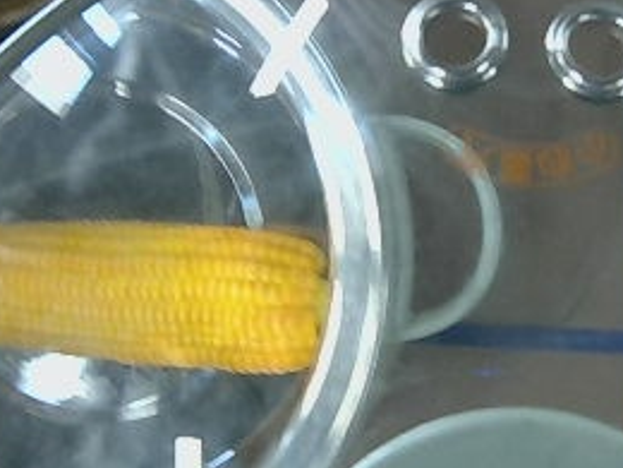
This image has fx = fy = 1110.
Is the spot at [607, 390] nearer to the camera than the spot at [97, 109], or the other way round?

spot at [97, 109]

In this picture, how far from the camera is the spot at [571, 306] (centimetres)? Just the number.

42.3

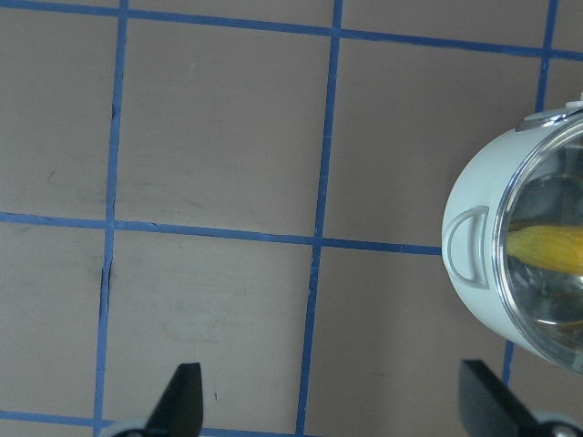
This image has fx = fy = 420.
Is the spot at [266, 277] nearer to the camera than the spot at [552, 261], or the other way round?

spot at [552, 261]

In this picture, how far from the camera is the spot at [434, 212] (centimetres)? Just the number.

49.0

